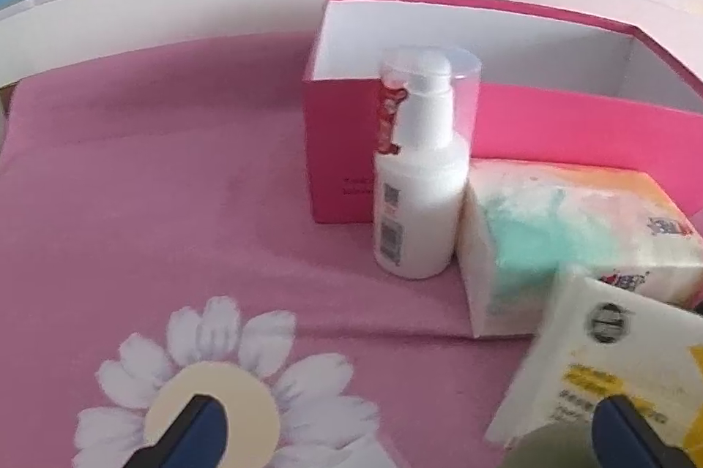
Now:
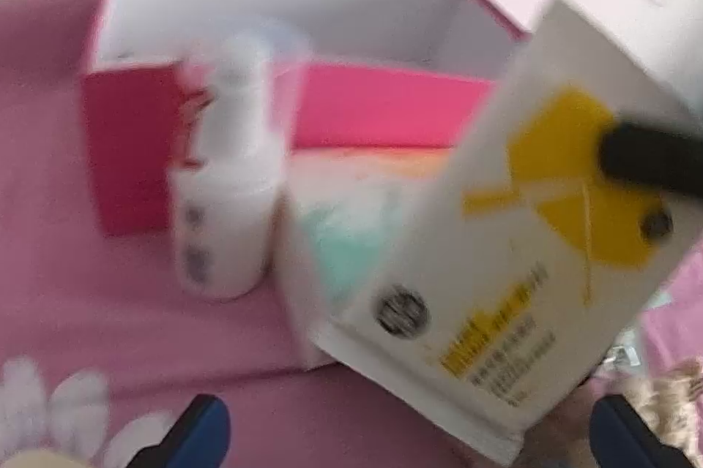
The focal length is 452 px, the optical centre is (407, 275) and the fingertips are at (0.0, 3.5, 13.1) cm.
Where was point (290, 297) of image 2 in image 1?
[467, 276]
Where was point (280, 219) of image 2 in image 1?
[464, 212]
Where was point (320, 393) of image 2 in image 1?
[484, 359]
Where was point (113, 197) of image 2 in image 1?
[323, 187]
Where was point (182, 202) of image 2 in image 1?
[381, 187]
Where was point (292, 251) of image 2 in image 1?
[471, 235]
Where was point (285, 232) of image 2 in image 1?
[467, 222]
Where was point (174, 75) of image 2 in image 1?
[376, 85]
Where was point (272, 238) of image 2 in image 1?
[457, 228]
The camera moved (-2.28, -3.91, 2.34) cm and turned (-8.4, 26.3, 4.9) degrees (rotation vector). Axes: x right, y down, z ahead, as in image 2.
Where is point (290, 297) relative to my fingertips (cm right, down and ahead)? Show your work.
Match in image 1: (467, 276)
Lens distortion: small
Without the rotation = (467, 276) rotated by (8.4, -26.3, -4.9) degrees = (250, 211)
Disparity in y = 211 - 297 = -86 px
Pixels from centre = 211 - 275 = -64 px
Depth = (focal length × move down - pixels from centre × move ahead) / disparity = (452 × (-3.91) - (-64) × 2.34) / (-86) = (-1767.32 - (-149.76)) / (-86) = -1617.56 / (-86) = 18.8 cm
Right of the camera ≈ -5.0 cm
Down from the camera ≈ 1.0 cm
Offset = (right, down, depth) - fingertips = (-5.0, 1.0, 18.8) - (0.0, 3.5, 13.1) = (-5.0, -2.5, 5.7) cm
Between the fingers? no
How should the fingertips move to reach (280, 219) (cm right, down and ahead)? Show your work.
Match in image 1: (464, 212)
Lens distortion: small
Without the rotation = (464, 212) rotated by (8.4, -26.3, -4.9) degrees = (239, 140)
Disparity in y = 140 - 219 = -79 px
Pixels from centre = 140 - 275 = -135 px
Depth = (focal length × move down - pixels from centre × move ahead) / disparity = (452 × (-3.91) - (-135) × 2.34) / (-79) = (-1767.32 - (-315.9)) / (-79) = -1451.42 / (-79) = 18.4 cm
Right of the camera ≈ -5.4 cm
Down from the camera ≈ -2.4 cm
Offset = (right, down, depth) - fingertips = (-5.4, -2.4, 18.4) - (0.0, 3.5, 13.1) = (-5.4, -5.9, 5.3) cm
Between the fingers? no
